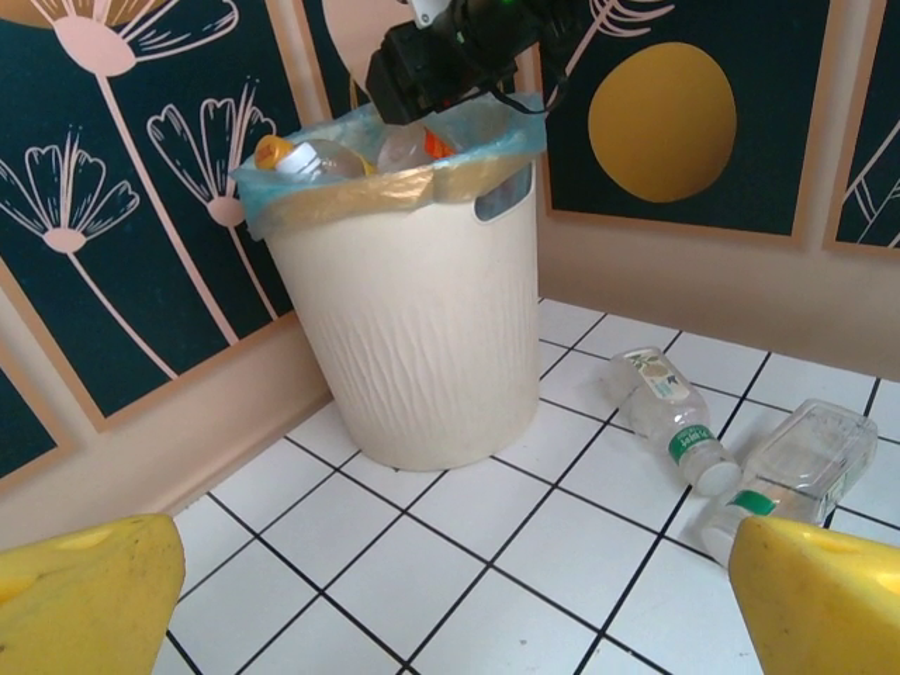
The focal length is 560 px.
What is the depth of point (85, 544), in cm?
7.9
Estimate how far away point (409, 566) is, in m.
0.47
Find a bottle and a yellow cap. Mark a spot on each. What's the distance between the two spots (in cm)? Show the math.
Bottle: pixel (805, 467), depth ≈ 41.3 cm
Yellow cap: pixel (273, 148), depth ≈ 42.4 cm
Gap across the image ≈ 46.9 cm
Depth gap = 42.4 - 41.3 = 1.1 cm
Straight-line distance = √(gap across the image² + depth gap²) = √(46.9² + 1.1²) = 46.9 cm
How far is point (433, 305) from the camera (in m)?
0.44
